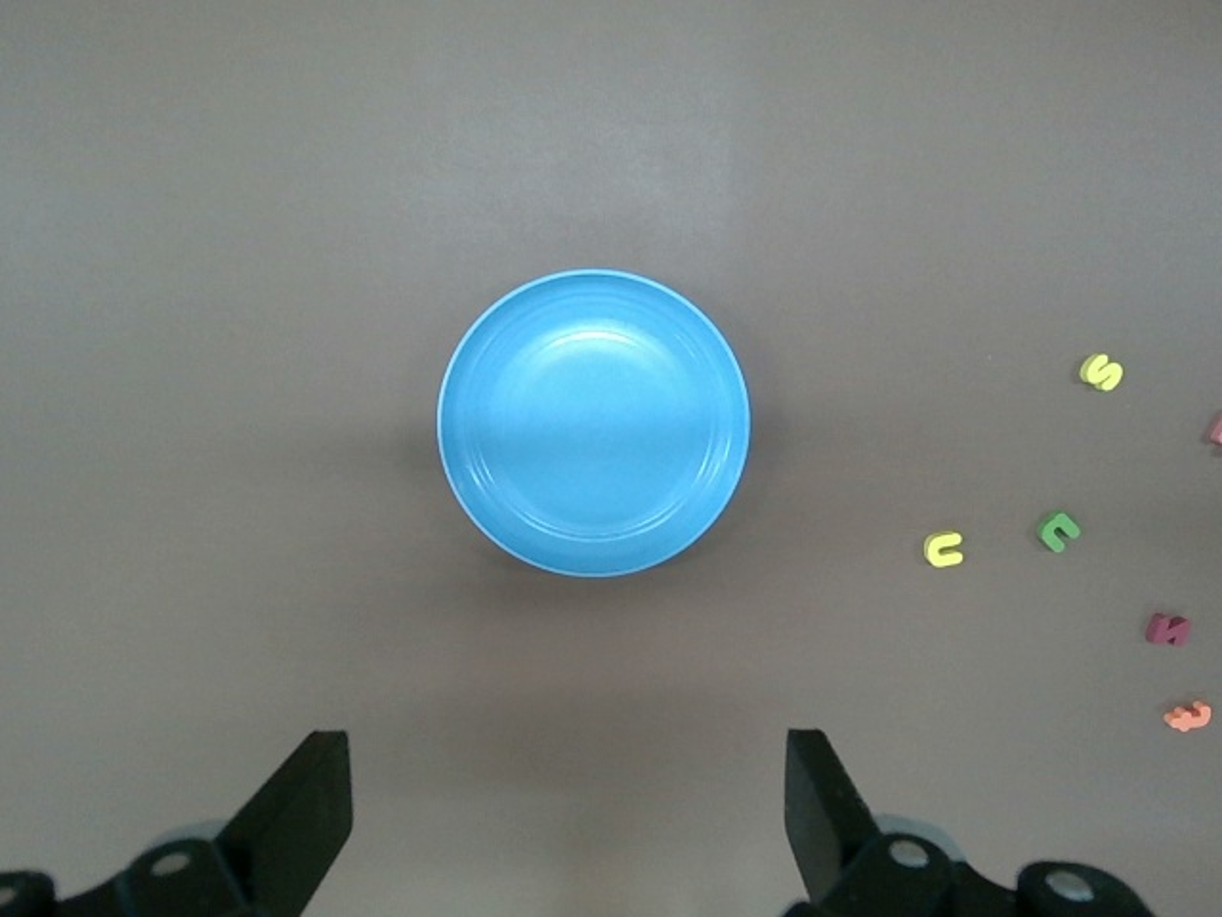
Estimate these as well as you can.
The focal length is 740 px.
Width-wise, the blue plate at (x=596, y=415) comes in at 19.5 centimetres.
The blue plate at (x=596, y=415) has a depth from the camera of 48.1 centimetres.
